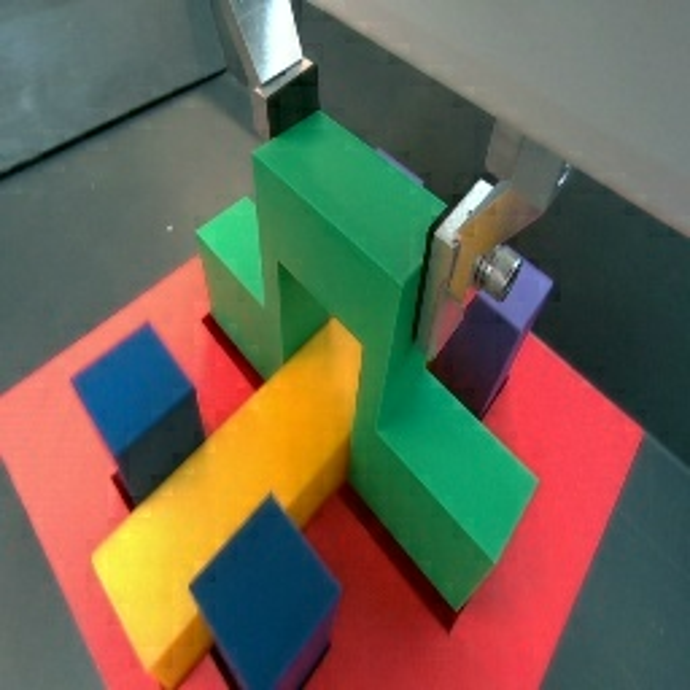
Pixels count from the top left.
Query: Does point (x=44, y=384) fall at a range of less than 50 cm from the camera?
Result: Yes
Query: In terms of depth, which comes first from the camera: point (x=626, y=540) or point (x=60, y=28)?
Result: Point (x=626, y=540)
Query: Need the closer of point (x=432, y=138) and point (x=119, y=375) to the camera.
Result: Point (x=119, y=375)
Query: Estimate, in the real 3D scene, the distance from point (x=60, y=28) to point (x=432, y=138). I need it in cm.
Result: 33.2 cm
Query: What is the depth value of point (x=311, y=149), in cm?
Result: 13.0 cm
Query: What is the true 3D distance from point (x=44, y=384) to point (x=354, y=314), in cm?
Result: 16.5 cm
